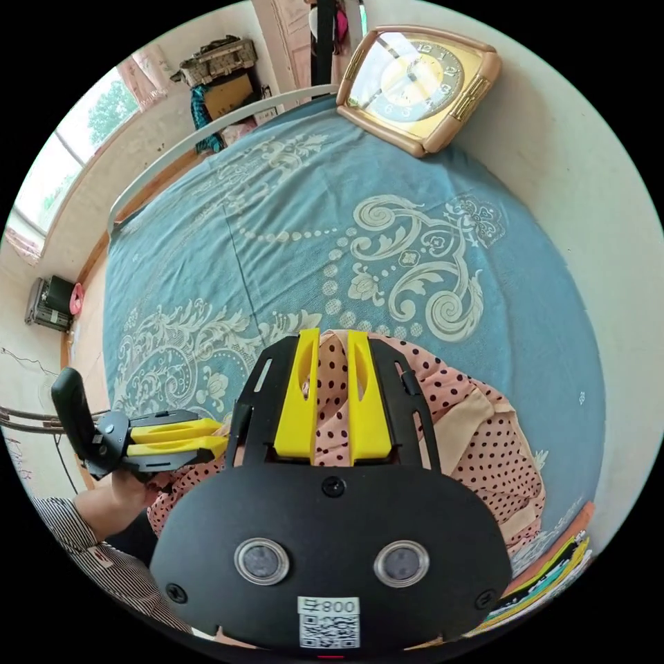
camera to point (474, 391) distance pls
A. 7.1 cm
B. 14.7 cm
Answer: B
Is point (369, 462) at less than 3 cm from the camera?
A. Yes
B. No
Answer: B
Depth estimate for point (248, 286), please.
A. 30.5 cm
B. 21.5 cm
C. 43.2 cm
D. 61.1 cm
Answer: B
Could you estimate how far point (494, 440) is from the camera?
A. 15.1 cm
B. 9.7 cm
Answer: A
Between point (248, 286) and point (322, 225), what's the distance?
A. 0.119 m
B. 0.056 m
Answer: A
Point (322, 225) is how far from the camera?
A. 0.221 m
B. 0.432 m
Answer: A
